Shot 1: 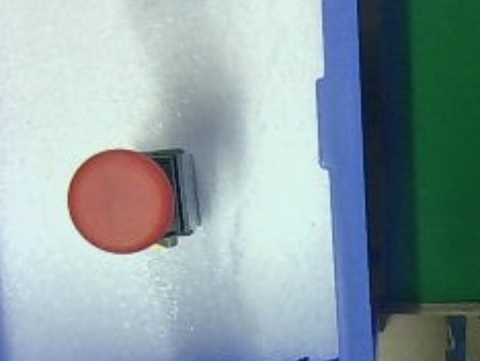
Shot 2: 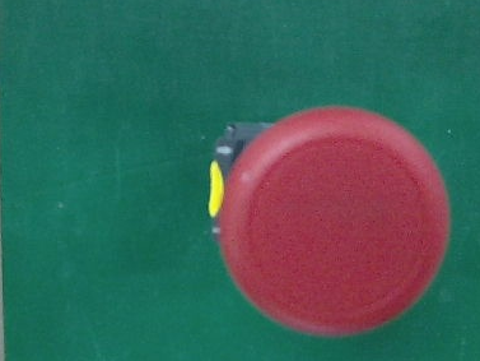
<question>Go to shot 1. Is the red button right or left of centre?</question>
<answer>Left</answer>
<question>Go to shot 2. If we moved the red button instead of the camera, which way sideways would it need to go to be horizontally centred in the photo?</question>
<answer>Left</answer>
